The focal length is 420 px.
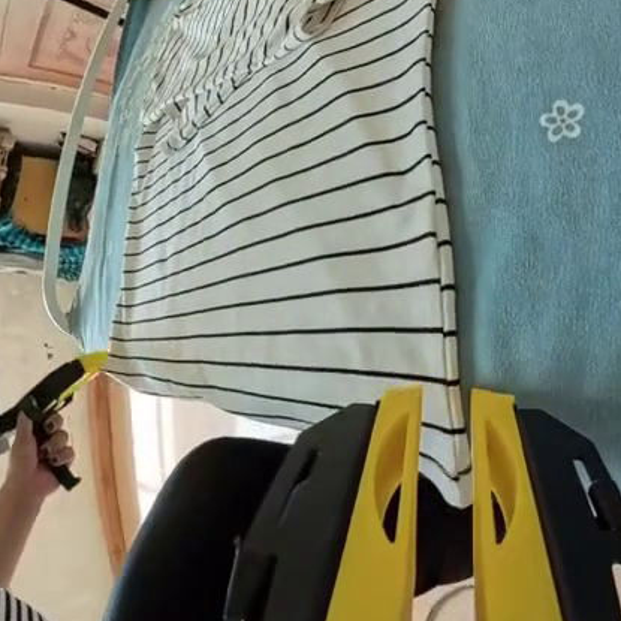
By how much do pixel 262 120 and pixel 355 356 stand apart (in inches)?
9.39

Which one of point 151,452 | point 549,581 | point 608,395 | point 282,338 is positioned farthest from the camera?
point 151,452

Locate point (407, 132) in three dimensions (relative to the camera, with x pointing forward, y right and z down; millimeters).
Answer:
(231, 49, -104)

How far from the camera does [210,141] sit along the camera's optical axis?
1.426 feet

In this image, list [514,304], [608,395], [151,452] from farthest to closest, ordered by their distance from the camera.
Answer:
1. [151,452]
2. [514,304]
3. [608,395]

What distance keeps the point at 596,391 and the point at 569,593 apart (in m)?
0.11

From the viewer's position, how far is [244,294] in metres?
0.33

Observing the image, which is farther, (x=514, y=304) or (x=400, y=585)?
(x=514, y=304)

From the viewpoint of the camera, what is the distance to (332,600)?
0.194ft

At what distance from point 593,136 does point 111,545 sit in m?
3.72

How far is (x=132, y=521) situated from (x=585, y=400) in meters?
3.33

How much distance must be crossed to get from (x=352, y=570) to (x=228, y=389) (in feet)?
0.97

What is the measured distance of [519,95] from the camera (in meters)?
0.18

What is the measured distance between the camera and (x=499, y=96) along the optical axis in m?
0.19

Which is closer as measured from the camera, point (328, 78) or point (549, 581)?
point (549, 581)

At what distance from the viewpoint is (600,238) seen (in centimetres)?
13.9

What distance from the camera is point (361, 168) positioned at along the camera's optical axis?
254 mm

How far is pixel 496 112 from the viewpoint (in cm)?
18.9

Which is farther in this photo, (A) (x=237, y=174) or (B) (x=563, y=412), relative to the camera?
(A) (x=237, y=174)

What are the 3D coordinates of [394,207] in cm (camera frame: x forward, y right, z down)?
(22.8, 4.3, -5.8)

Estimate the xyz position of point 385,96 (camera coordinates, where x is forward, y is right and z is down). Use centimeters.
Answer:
(25.1, 3.8, -13.6)

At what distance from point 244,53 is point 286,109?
141 mm

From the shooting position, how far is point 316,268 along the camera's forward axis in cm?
26.7
